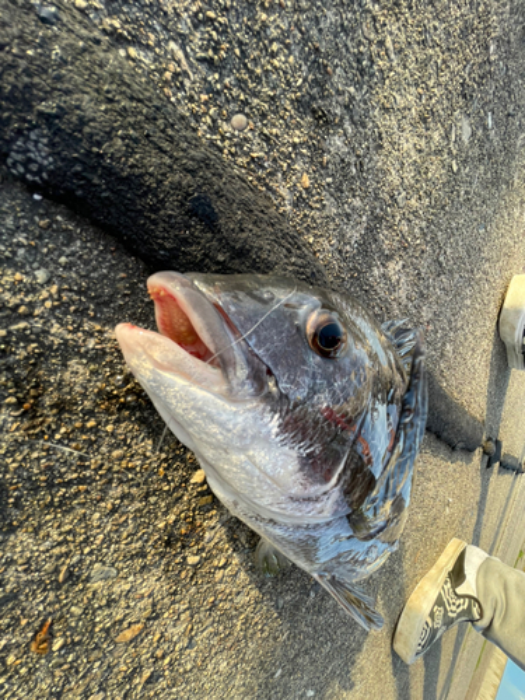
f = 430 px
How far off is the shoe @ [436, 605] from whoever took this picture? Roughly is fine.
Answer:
Around 76 centimetres.
